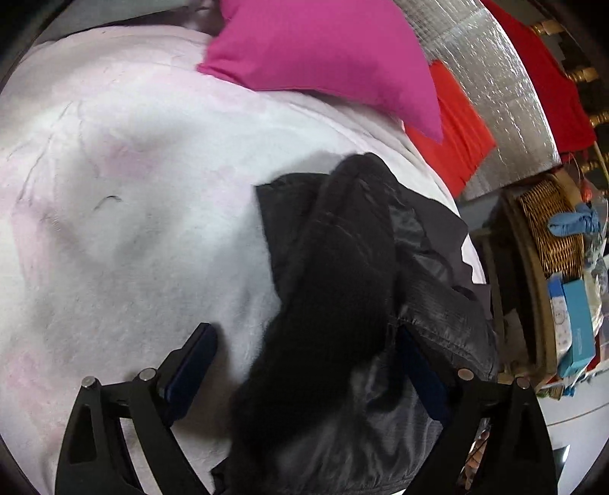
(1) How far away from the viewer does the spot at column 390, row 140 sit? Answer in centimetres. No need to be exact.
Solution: Close to 36 cm.
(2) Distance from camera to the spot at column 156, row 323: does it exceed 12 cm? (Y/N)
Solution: N
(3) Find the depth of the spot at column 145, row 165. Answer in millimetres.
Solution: It's 106 mm away.
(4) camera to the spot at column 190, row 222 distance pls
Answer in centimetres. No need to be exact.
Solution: Depth: 12 cm.
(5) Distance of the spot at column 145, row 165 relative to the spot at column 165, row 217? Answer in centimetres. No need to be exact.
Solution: Estimated: 4 cm.
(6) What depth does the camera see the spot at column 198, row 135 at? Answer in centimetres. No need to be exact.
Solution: Close to 13 cm.
